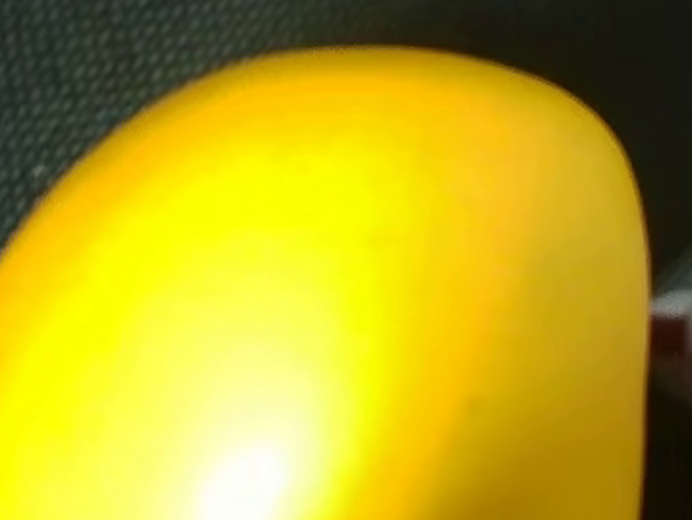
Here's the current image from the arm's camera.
How far back from the lens is point 352,466 in centimetres? 7.4 cm
I'd like the distance from the camera to point 449,256. (Unit: centimetres) 7.9 cm
Point 352,466 from point 176,70, distance in centimetres? 8.4 cm
What's the length of the vector from point 240,495 to point 366,439 in centimetres? 0.9 cm
